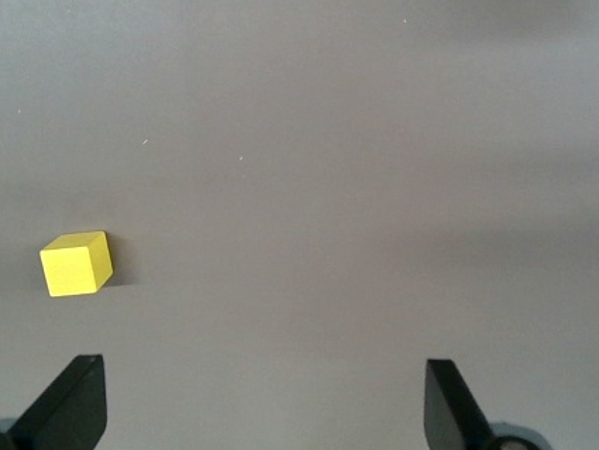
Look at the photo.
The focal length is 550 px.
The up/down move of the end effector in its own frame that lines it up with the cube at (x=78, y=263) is 70 millimetres down.
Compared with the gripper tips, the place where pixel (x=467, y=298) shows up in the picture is higher.
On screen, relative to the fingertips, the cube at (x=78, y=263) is higher.
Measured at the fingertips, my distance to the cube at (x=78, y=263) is 427 millimetres.
